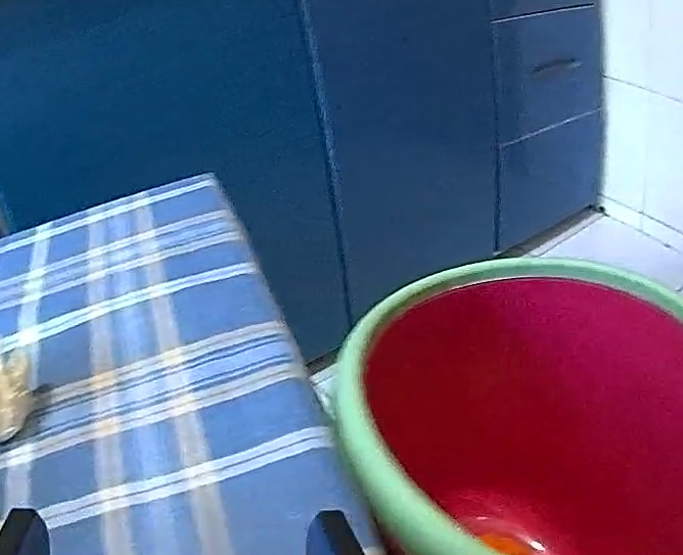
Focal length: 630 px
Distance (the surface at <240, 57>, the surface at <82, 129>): 22.6 cm.
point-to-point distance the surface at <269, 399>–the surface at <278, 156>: 63.1 cm.
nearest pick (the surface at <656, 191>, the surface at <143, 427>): The surface at <143, 427>.
